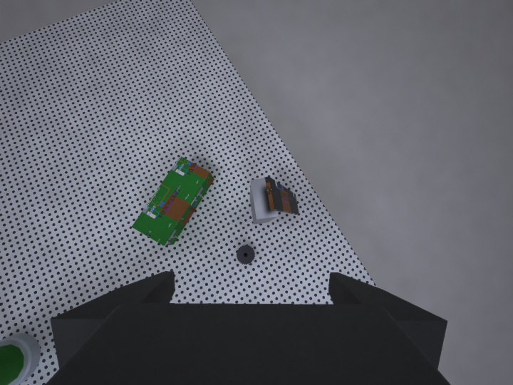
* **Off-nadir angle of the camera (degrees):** 12°
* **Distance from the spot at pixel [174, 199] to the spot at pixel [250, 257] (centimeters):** 20.2 centimeters
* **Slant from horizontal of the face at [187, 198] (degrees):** 0°
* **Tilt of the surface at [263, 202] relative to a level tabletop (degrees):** 0°
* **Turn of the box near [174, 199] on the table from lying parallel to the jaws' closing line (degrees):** 62°
